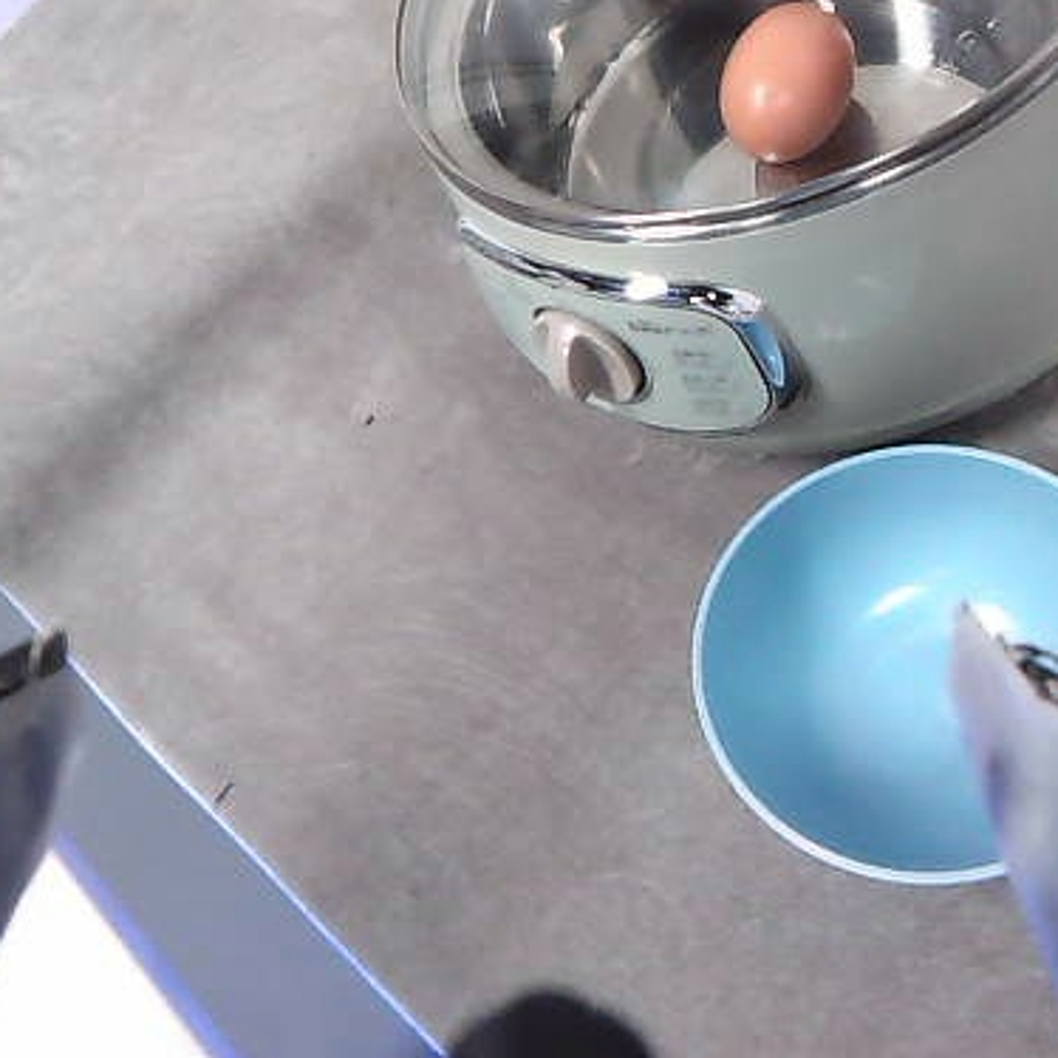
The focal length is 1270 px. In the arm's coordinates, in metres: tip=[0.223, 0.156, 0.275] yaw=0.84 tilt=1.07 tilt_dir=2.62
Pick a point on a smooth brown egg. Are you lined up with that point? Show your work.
Smooth brown egg: pixel (787, 83)
Going straight down, the gripper lands: below the picture
Error right in the picture ≈ 0.030 m
Error up in the picture ≈ 0.283 m
Picture right, in the arm's axes = (cos(yaw), sin(yaw)) = (cos(0.84), sin(0.84)) = (0.667, 0.745)
Picture up, in the arm's axes = (-sin(yaw), cos(yaw)) = (-0.745, 0.667)
Move = error right · picture right + error up · picture up = 0.030 · (0.667, 0.745) + 0.283 · (-0.745, 0.667) = (-0.191, 0.211) m
New position = tip + move = (0.223, 0.156) + (-0.191, 0.211) = (0.032, 0.367) m
Distance to move = √((-0.191)² + 0.211²) = 0.285 m
Lined up (within 0.02 m)? 0.285 ≥ 0.02, so no
